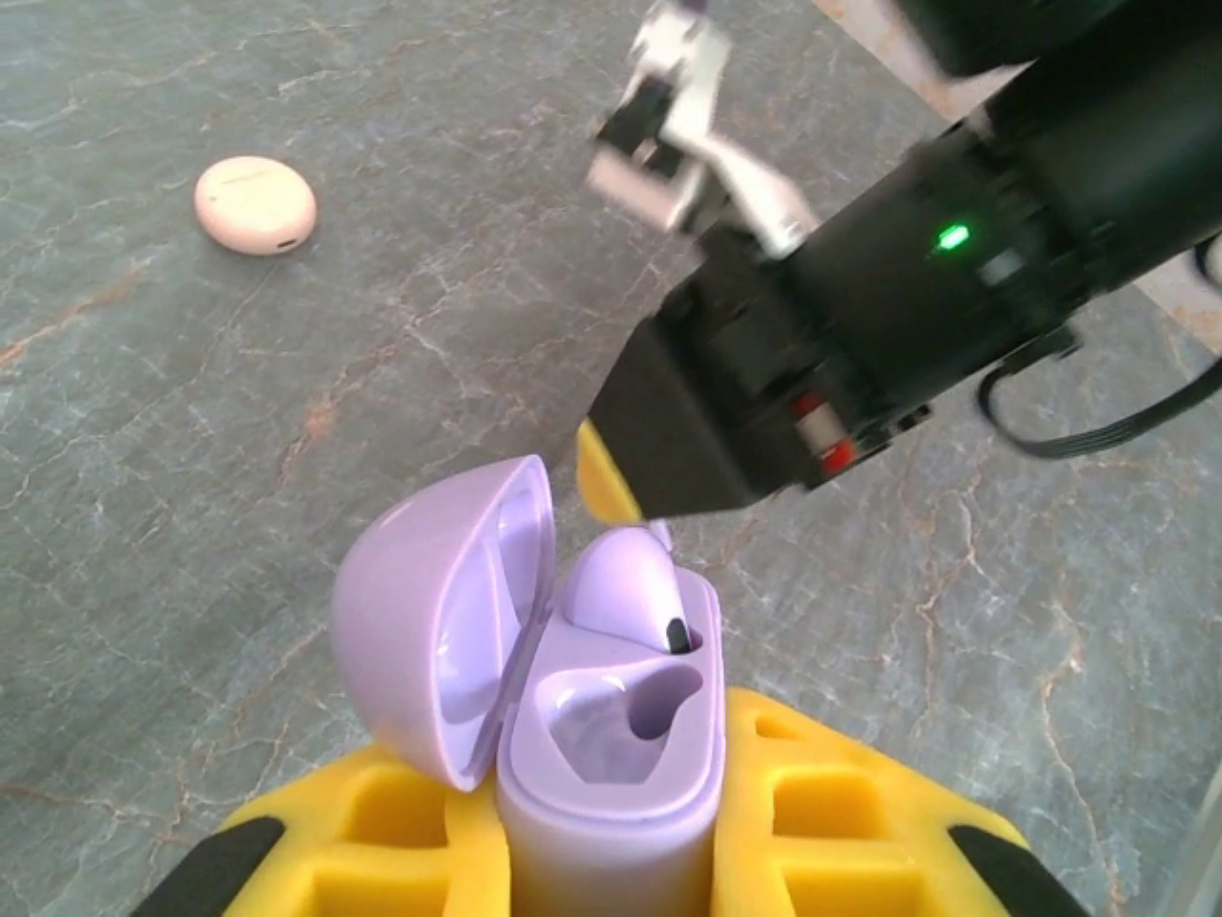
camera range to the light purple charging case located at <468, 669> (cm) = 7
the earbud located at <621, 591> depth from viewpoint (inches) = 3
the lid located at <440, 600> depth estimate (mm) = 61
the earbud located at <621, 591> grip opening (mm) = 12
